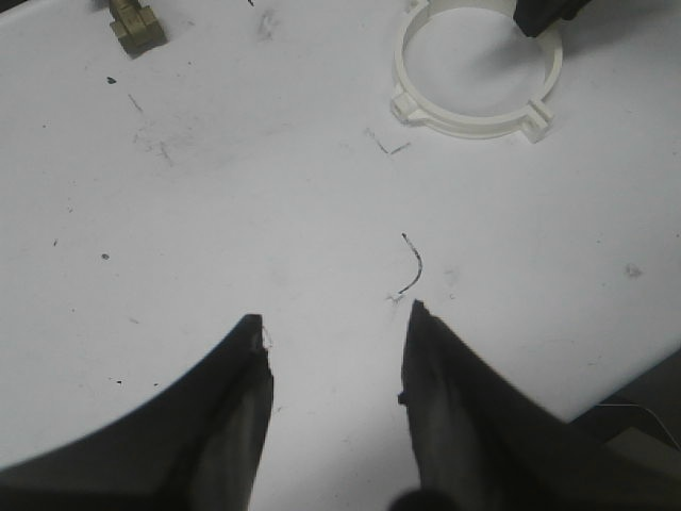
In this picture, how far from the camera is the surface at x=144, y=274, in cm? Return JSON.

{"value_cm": 35.4}

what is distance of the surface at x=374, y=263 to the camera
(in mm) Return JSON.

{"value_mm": 350}

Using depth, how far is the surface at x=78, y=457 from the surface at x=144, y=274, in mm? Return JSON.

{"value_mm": 305}

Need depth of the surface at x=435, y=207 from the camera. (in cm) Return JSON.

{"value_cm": 36.2}

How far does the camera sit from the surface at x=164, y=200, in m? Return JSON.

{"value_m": 0.372}

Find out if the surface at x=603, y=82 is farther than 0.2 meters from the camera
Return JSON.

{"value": true}

